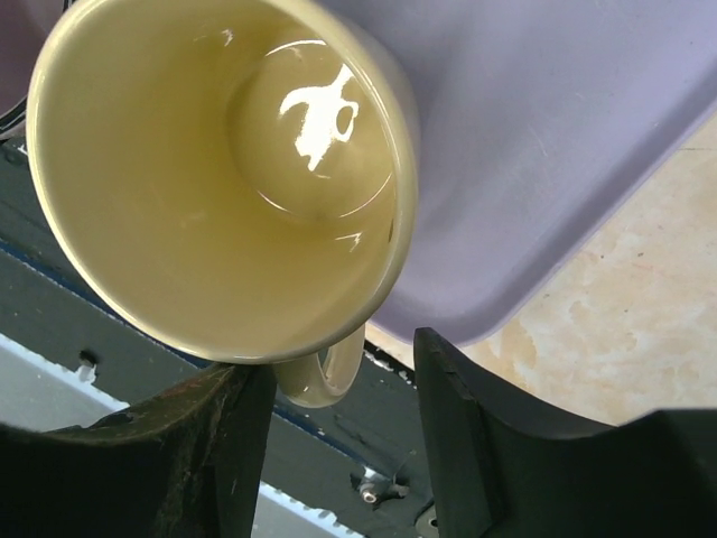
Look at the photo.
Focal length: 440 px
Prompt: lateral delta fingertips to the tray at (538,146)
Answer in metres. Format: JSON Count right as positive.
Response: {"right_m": 0.070}

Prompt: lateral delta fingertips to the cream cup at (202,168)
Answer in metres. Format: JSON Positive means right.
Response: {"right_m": -0.049}

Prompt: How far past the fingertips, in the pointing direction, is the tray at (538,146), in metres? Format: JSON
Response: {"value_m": 0.058}

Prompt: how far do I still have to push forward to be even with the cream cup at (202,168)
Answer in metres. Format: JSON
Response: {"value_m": 0.042}

